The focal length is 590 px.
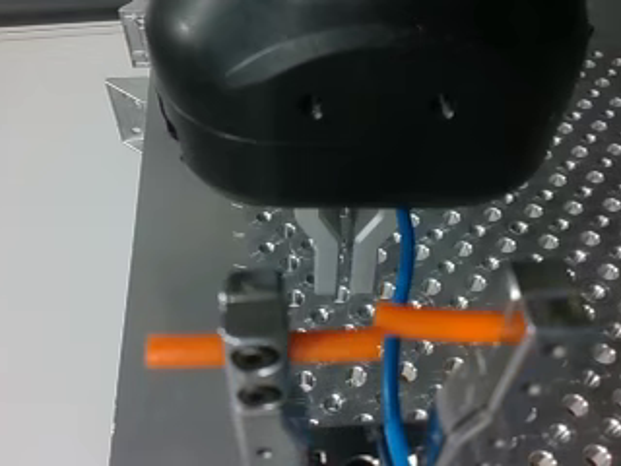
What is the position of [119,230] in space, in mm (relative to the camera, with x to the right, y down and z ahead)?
(-100, -1, 306)

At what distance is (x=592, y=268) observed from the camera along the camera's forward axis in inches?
10.49

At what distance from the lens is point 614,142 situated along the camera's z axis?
325 mm

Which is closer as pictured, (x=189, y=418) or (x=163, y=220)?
(x=189, y=418)

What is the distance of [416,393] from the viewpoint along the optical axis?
22.5 centimetres

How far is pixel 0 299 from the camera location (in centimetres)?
27.4

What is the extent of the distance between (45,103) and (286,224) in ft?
0.68

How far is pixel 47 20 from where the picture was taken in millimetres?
495

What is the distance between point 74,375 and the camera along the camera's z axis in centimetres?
24.8

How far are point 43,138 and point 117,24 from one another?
17.7cm

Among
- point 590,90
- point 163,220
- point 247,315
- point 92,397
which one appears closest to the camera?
point 247,315

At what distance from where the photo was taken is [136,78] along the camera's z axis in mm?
388

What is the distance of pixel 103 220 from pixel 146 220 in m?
0.04

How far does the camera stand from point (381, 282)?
0.26m

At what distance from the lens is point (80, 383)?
0.25 m

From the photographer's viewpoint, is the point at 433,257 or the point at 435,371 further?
the point at 433,257

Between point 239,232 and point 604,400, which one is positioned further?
point 239,232

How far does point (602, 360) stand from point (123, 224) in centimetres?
23.4

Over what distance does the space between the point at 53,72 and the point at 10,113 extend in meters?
0.05

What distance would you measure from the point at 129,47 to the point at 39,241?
0.20 m

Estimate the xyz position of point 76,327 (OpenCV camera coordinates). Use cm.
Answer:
(-10.6, 4.3, 26.5)

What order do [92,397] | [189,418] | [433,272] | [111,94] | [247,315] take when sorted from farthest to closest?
[111,94]
[433,272]
[92,397]
[189,418]
[247,315]

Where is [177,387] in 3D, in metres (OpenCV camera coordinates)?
(-0.052, 0.060, 0.226)
